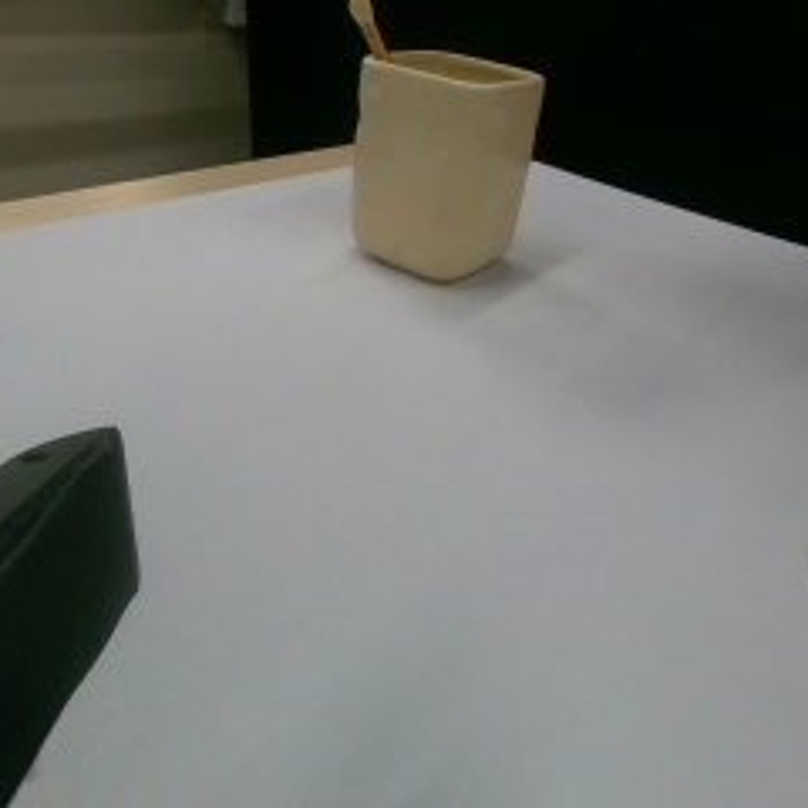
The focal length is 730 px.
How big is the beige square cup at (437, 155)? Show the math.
Physical span ≈ 13.6 cm
Endpoints: (416, 273), (457, 54)
Span in the image = sqrt((457 - 416)^2 + (273 - 54)^2) = 223 px
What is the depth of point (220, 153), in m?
1.770
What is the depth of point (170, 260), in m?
0.405
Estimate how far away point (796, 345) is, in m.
0.410
